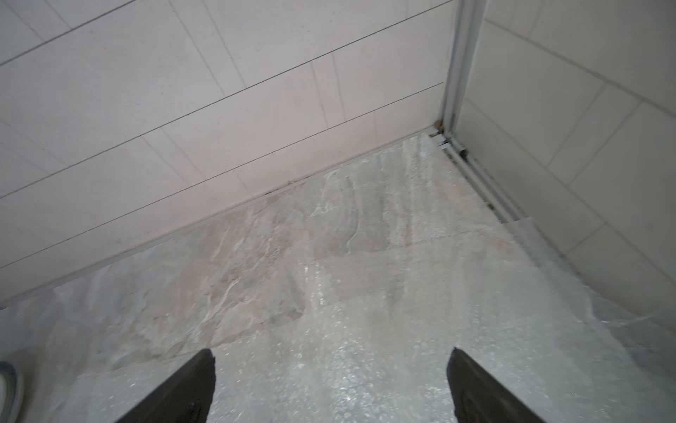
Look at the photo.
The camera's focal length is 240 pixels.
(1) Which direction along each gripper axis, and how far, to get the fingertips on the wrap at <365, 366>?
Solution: 4.5cm right / 21.7cm down / 13.8cm forward.
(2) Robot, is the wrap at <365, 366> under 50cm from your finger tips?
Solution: Yes.
